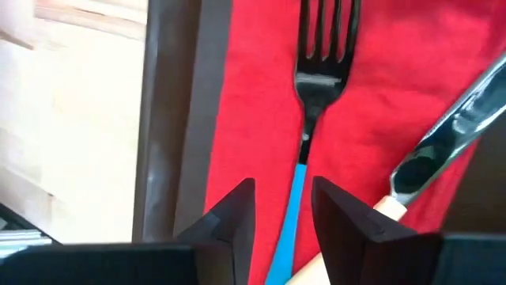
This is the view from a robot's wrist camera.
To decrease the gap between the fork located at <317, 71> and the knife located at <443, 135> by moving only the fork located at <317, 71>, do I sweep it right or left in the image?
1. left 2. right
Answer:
2.
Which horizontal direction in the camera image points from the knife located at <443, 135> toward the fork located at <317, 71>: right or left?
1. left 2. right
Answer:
1.
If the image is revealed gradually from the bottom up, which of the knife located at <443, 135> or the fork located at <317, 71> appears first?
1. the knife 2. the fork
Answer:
1.
